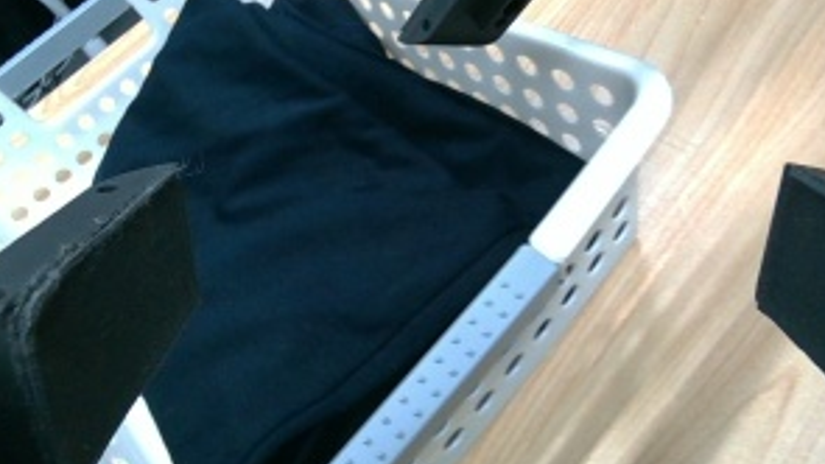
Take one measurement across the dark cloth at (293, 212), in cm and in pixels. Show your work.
Actual span ≈ 15.6 cm
Opposite edges: (155, 415), (395, 64)
Span in pixels = √((395 − 155)² + (415 − 64)²) = 425 px
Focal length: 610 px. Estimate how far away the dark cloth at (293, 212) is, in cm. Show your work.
Distance = focal length × actual span / span in pixels = 610 × 15.6 / 425 = 22.4 cm
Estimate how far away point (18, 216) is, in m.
0.332
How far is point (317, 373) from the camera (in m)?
0.175
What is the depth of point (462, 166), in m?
0.239
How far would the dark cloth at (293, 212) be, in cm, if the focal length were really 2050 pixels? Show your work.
Distance = focal length × actual span / span in pixels = 2050 × 15.6 / 425 = 75.2 cm
